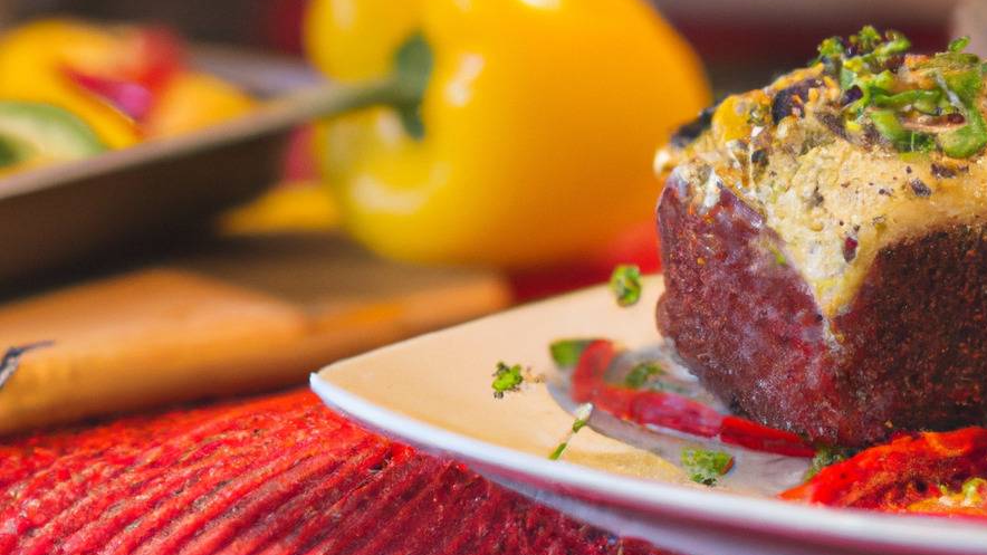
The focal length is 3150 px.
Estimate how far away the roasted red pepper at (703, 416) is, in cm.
44.4
